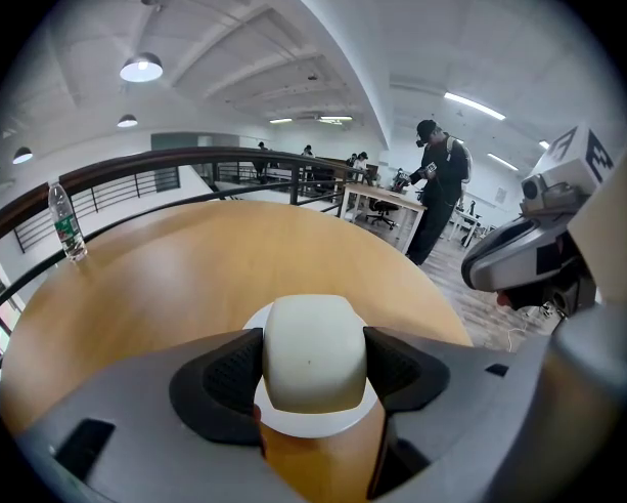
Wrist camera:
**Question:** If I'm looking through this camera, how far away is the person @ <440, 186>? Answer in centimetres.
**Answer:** I'd say 126.6 centimetres.

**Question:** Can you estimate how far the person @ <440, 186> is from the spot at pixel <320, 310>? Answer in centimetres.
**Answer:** 189.3 centimetres

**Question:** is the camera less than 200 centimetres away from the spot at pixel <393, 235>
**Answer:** no

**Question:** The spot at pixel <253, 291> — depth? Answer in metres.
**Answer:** It's 0.208 metres away.

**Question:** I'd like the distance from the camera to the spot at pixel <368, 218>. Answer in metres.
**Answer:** It's roughly 3.414 metres from the lens.

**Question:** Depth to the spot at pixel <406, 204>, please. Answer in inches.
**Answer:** Looks like 61.4 inches.

